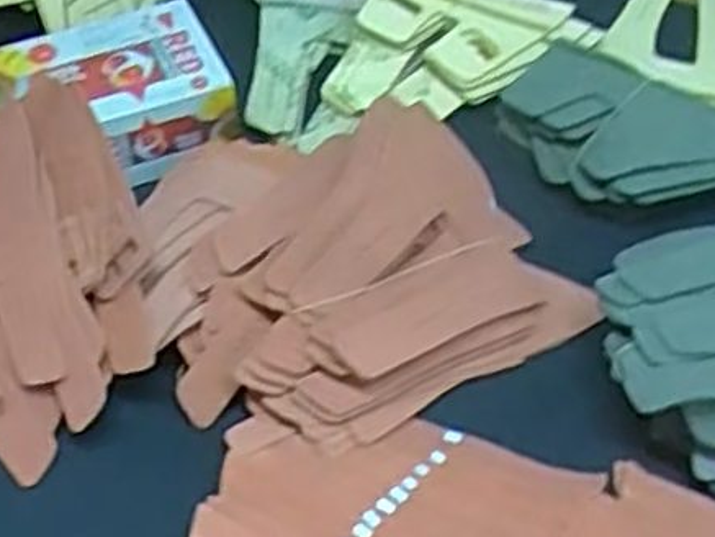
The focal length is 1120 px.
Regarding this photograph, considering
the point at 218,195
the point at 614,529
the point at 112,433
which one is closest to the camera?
the point at 614,529

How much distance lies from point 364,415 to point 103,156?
9.55 inches

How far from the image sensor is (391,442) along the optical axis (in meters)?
0.618

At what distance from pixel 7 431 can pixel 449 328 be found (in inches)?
10.08

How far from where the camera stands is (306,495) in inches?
22.59

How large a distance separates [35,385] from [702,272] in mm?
378

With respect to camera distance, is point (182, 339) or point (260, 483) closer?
point (260, 483)

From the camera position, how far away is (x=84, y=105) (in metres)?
0.732

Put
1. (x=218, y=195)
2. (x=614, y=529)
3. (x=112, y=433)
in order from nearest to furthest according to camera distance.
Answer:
1. (x=614, y=529)
2. (x=112, y=433)
3. (x=218, y=195)

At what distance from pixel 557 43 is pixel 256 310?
333 millimetres

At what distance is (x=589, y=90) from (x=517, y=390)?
231mm

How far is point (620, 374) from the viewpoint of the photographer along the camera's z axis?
0.611 metres

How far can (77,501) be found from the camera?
62.2cm

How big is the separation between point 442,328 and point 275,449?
0.116 meters

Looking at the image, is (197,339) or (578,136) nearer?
(197,339)

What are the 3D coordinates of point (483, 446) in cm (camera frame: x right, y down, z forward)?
(7.0, 9.9, 62.7)

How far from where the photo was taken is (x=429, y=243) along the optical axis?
655 millimetres

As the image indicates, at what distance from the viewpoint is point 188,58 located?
2.503 ft

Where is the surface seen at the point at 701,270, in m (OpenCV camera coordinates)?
(0.192, 0.001, 0.632)

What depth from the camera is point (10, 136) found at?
0.712 meters

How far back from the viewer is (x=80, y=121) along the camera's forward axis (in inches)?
28.56

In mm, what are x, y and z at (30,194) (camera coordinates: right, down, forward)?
(-202, -46, 688)

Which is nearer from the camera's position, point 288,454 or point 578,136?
point 288,454
